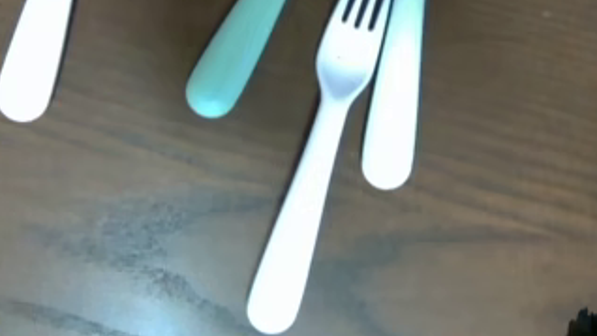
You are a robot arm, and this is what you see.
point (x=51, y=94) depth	0.255 metres
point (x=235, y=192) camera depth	0.267 metres
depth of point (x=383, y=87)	0.266 metres
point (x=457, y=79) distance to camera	0.273 metres
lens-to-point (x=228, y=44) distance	0.258 metres
